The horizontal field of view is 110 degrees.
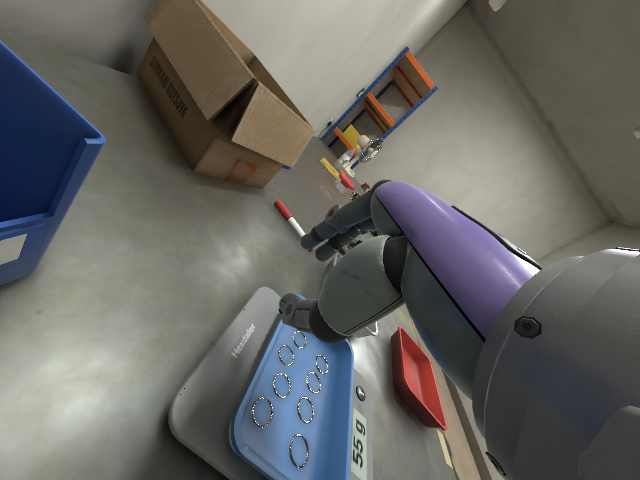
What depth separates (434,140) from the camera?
9.637 feet

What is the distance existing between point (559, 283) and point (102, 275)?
0.27 meters

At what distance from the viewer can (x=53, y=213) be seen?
0.12m

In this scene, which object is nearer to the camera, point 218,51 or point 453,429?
point 218,51

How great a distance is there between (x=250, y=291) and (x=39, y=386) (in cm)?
18.0

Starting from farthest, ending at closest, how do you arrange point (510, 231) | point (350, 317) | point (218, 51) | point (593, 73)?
1. point (510, 231)
2. point (593, 73)
3. point (218, 51)
4. point (350, 317)

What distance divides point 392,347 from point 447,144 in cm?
323.1

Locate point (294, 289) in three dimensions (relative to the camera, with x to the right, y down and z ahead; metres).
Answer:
(-0.042, 0.081, 0.367)

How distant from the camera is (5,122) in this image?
4.62 inches

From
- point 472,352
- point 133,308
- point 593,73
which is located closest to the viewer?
point 472,352

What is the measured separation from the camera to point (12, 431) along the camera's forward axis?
116 mm

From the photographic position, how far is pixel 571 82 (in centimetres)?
208.0

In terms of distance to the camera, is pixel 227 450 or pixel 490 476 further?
pixel 490 476

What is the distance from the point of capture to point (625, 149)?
6.879 feet

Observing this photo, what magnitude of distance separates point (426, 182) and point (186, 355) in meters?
3.47

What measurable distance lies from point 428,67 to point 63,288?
11.797 ft

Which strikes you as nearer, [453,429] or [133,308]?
[133,308]

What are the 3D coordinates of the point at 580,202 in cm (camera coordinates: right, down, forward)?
(335.9, -48.4, 289.3)

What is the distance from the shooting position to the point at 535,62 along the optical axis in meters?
2.24

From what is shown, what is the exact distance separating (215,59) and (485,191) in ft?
11.98

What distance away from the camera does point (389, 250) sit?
0.08 metres

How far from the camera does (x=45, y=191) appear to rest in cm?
13.0

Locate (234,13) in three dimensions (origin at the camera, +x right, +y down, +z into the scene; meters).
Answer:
(-0.190, -0.503, 0.498)
